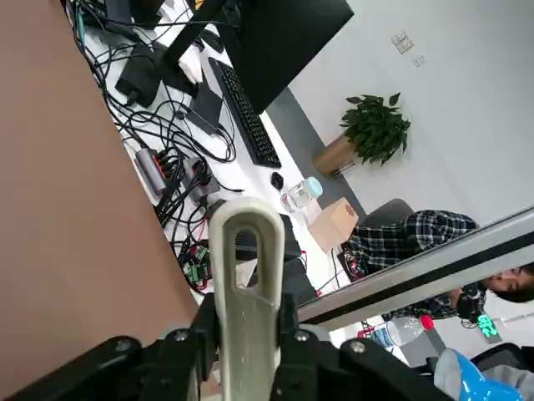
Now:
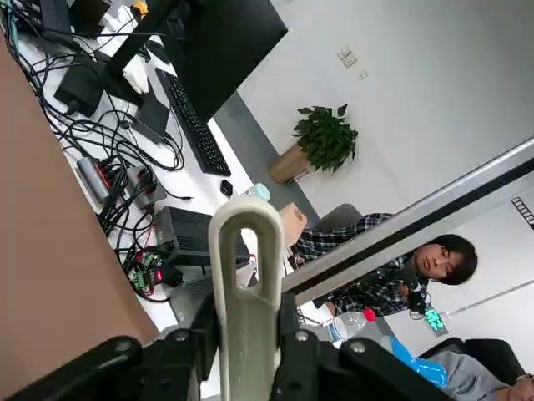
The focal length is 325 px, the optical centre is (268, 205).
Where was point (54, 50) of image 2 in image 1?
[116, 41]
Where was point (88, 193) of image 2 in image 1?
[146, 185]
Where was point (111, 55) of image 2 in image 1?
[167, 45]
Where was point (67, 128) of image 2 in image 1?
[126, 119]
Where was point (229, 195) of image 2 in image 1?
[279, 189]
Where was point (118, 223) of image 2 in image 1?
[174, 215]
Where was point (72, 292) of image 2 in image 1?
[131, 284]
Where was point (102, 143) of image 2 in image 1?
[159, 134]
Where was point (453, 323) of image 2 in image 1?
[508, 330]
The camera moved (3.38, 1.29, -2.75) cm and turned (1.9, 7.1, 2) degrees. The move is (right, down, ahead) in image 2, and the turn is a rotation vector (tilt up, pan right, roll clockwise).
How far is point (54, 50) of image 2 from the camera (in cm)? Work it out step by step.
Match in image 1: (116, 41)
Lens distortion: small
With the camera's turn undone = (116, 41) rotated by (-1.9, -7.1, -2) degrees = (61, 50)
Disparity in x = 61 − 54 = 7 px, too small to triangulate
Depth ≈ 76.6 cm
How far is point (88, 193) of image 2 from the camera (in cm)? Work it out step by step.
Match in image 1: (146, 185)
Lens distortion: small
With the camera's turn undone = (146, 185) rotated by (-1.9, -7.1, -2) degrees = (97, 200)
Disparity in x = 97 − 88 = 9 px, too small to triangulate
Depth ≈ 62.7 cm
